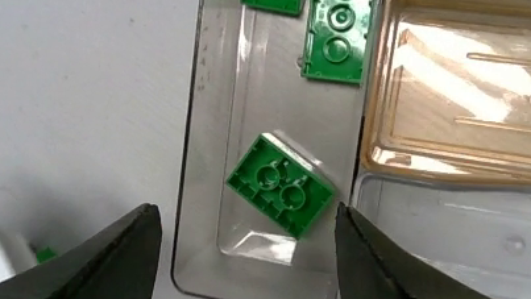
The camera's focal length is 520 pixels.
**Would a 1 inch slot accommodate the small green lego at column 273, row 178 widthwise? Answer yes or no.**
no

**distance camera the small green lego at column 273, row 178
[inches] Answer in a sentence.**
The small green lego at column 273, row 178 sits about 10.4 inches away.

